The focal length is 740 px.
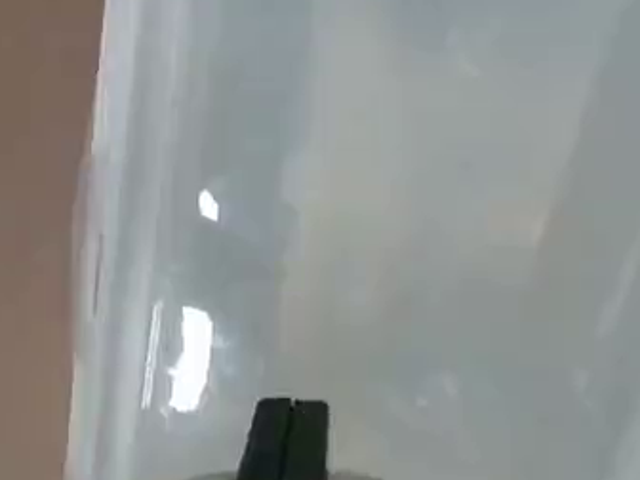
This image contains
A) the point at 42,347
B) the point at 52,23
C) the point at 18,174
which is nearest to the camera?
the point at 52,23

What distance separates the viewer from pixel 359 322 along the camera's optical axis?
310mm

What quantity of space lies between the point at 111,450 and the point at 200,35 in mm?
142

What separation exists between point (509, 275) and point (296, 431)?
182mm

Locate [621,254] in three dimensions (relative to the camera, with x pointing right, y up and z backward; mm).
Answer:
(121, -6, -294)

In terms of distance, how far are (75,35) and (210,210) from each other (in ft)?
0.27

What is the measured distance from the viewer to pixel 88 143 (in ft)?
0.93

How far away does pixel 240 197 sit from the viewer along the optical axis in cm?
28.7

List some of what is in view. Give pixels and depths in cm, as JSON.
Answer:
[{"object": "translucent lid", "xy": [469, 189], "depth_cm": 28.4}]

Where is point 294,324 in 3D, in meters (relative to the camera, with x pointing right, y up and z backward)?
(-0.010, -0.035, -0.311)

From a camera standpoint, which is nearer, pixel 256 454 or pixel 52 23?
pixel 256 454

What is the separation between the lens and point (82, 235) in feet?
0.99

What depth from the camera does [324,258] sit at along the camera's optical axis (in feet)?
0.98

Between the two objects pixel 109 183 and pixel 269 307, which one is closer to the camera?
pixel 109 183

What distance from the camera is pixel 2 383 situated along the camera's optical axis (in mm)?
335

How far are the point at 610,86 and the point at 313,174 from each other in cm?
11.5

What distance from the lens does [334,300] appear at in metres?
0.30

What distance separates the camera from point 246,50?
0.860 feet
